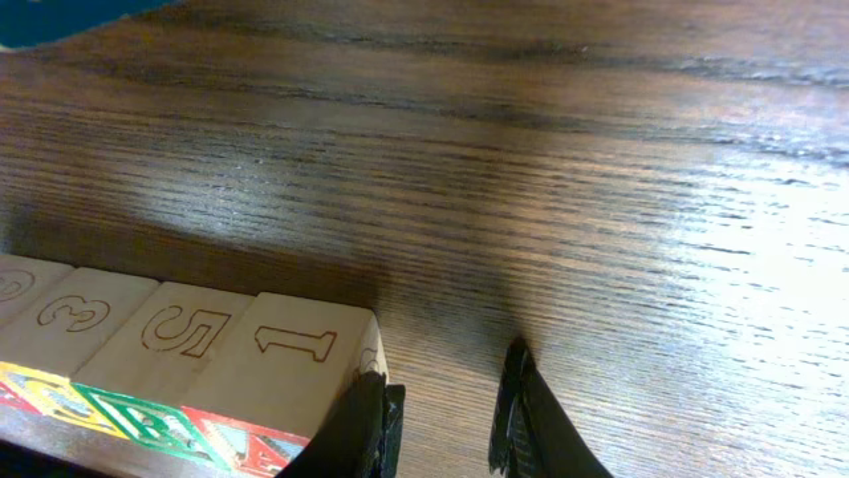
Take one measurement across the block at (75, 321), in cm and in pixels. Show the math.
Physical span ≈ 3.9 cm
Edge pixels: (56, 417), (87, 268)
Span in the image = √((87 - 56)² + (417 - 268)²) = 152 px
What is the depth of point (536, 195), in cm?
6.7
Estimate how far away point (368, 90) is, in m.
0.064
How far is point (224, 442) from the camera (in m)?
0.088
